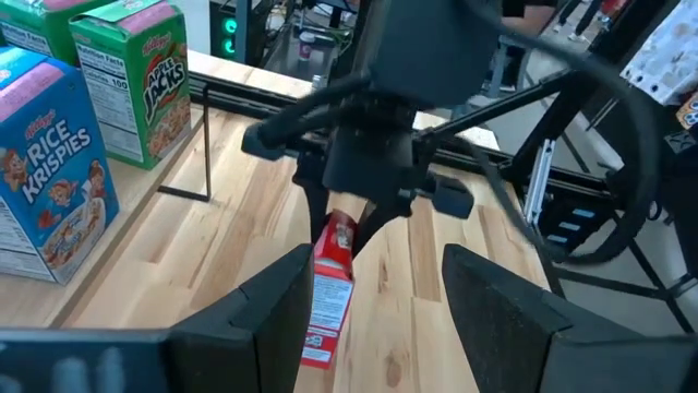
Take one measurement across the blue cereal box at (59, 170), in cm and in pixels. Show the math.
Actual size ~ 13.5 cm
Edges: (59, 61), (59, 282)
Size in pixels = 282 - 61 = 221 px
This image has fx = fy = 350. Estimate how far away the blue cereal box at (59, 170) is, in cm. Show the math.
Depth = focal length * actual size / size in pixels = 350 * 13.5 / 221 = 21.4 cm
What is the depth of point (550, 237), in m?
0.787
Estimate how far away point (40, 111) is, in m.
0.179
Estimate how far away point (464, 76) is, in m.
0.175
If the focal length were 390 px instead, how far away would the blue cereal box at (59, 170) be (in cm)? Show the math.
Depth = focal length * actual size / size in pixels = 390 * 13.5 / 221 = 23.8 cm
